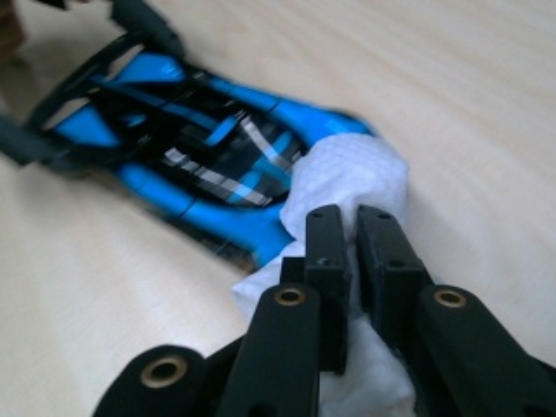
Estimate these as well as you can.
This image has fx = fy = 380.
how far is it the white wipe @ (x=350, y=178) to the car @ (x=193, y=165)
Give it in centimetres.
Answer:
Estimated: 7 cm.
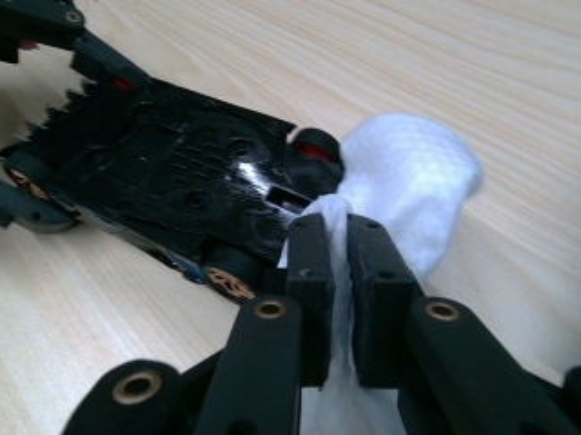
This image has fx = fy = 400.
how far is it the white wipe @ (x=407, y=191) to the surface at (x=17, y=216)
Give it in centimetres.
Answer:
Estimated: 14 cm.
